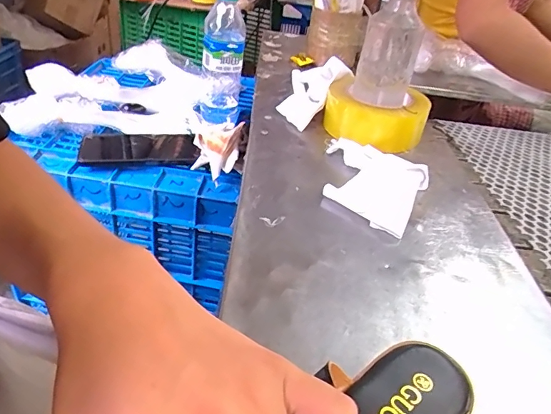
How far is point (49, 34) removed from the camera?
6.344 ft

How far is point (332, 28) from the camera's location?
0.70 metres

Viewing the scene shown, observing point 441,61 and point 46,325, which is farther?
point 441,61

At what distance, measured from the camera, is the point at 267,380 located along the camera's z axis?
17.1 centimetres

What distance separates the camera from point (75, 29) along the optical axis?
6.711 feet

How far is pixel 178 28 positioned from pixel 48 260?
4.624ft

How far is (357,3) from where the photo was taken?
0.72m

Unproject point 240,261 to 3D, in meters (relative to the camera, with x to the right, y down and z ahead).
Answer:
(-0.027, 0.042, 0.336)

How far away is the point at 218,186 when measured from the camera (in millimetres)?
606

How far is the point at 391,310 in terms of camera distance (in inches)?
12.23

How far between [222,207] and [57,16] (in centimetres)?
188.6

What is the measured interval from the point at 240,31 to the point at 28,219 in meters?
0.54

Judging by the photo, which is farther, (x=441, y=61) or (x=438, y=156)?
(x=441, y=61)

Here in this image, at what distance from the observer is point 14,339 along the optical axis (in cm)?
37.4

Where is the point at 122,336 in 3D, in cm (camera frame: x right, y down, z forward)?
(-6.0, 5.1, 17.1)

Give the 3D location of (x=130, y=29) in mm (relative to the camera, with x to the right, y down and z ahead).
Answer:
(-513, -629, 1540)

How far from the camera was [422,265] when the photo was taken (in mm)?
350

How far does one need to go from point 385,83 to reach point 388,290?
0.31 metres

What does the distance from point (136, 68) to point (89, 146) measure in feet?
0.91

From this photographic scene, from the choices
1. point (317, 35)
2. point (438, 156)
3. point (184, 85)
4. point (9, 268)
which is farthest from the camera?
point (184, 85)

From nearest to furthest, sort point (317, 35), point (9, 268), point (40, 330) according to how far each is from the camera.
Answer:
1. point (9, 268)
2. point (40, 330)
3. point (317, 35)

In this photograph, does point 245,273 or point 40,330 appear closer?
point 245,273

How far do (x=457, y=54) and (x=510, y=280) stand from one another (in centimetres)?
55.2
